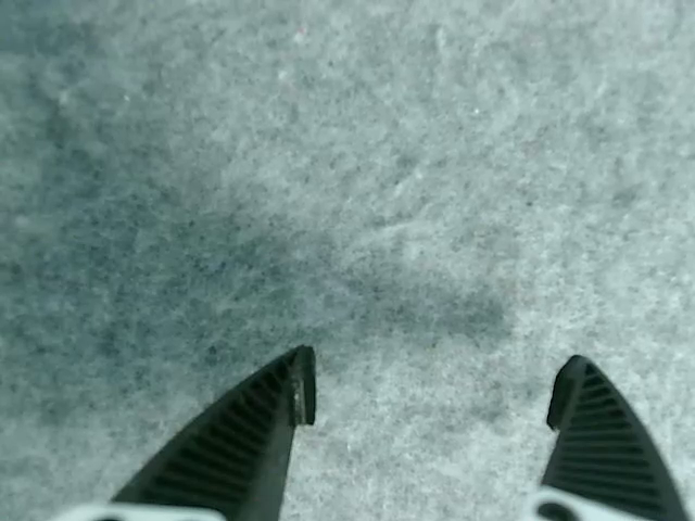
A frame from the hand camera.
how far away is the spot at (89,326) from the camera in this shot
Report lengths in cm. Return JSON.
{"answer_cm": 12.9}

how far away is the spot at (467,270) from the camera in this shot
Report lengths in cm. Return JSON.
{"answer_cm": 13.6}

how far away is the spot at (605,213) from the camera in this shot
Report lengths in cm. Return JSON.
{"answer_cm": 13.9}

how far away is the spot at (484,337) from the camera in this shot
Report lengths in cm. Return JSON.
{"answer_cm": 13.8}

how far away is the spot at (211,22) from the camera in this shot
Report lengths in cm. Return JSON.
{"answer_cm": 12.8}

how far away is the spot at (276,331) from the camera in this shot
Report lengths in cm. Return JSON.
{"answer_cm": 13.3}

